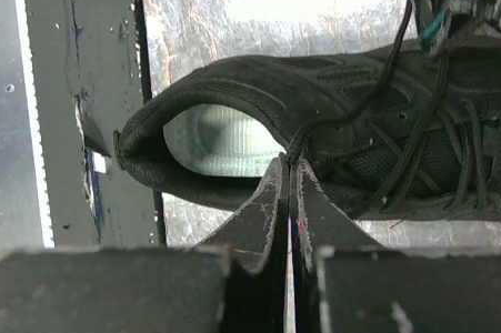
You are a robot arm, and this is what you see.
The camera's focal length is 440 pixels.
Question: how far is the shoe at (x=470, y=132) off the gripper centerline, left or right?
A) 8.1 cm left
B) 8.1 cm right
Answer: B

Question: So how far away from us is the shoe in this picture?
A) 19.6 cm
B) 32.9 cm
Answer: A

